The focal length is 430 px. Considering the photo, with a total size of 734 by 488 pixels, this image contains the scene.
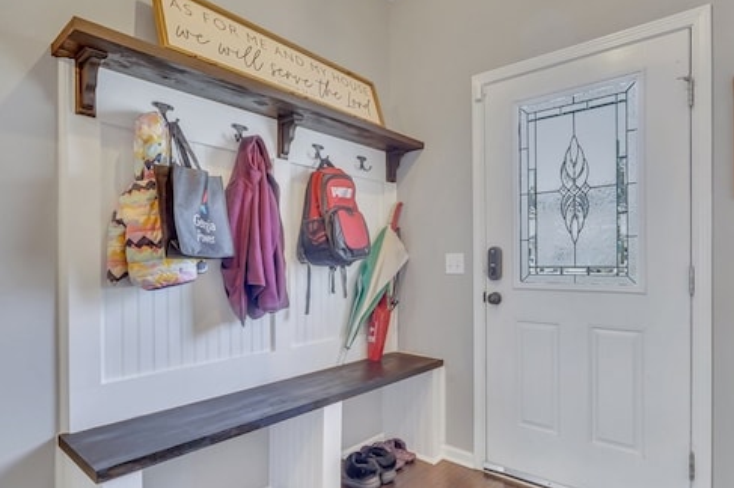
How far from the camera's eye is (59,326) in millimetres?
1506

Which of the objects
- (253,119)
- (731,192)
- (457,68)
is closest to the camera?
(731,192)

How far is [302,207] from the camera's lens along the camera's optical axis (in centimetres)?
214

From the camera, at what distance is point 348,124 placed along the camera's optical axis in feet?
6.94

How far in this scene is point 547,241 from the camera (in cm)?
201

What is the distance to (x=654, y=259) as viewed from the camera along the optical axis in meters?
1.69

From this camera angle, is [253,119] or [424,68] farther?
[424,68]

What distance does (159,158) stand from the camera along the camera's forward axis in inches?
60.9

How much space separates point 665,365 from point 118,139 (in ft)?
7.44

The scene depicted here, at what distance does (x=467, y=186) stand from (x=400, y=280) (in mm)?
709

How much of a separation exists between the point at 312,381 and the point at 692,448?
5.30 feet

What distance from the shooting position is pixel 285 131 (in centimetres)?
203

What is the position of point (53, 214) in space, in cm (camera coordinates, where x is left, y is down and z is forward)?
(101, -9, 151)

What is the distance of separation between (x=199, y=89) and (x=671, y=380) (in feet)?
7.28

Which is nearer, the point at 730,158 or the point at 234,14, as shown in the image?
the point at 730,158

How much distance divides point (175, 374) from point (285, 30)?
1.66 meters

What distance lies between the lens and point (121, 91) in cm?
160

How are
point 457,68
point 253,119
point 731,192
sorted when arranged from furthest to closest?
point 457,68 > point 253,119 > point 731,192

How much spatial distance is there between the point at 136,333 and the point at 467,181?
1.68 metres

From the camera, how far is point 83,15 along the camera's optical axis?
1.60 meters

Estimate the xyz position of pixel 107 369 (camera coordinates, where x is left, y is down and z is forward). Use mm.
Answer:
(876, 433, 1544)

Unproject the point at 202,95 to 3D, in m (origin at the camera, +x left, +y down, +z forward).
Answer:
(0.64, -0.59, 1.80)
